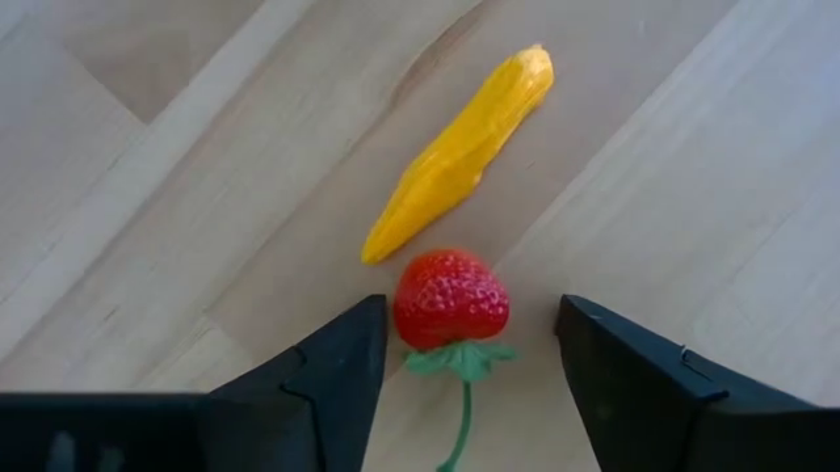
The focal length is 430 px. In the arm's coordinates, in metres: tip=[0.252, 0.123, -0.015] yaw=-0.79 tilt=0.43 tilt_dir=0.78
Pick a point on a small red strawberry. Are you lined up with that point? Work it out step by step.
Small red strawberry: pixel (449, 300)
Where the gripper would land: (463, 314)
Error right in the image ≈ -0.004 m
Error up in the image ≈ 0.004 m
Image right, in the arm's axes = (cos(yaw), sin(yaw)) = (cos(-0.79), sin(-0.79)) = (0.704, -0.710)
Image up, in the arm's axes = (-sin(yaw), cos(yaw)) = (0.710, 0.704)
Move = error right × image right + error up × image up = -0.004 × (0.704, -0.710) + 0.004 × (0.710, 0.704) = (0.000, 0.006) m
Goal = tip + move = (0.252, 0.123) + (0.000, 0.006) = (0.252, 0.129) m
Distance to move = √(0.000² + 0.006²) = 0.006 m
Lined up (within 0.02 m)? 0.006 < 0.02, so yes
